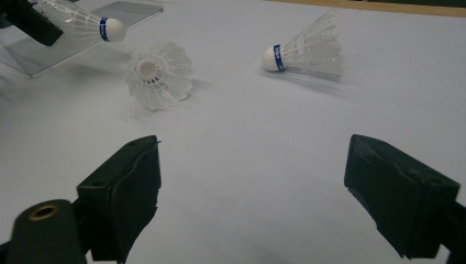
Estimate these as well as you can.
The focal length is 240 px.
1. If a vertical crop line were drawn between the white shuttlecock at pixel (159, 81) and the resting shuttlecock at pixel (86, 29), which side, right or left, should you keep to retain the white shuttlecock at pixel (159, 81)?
right
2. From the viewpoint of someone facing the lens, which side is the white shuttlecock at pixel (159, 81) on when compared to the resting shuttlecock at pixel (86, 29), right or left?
left
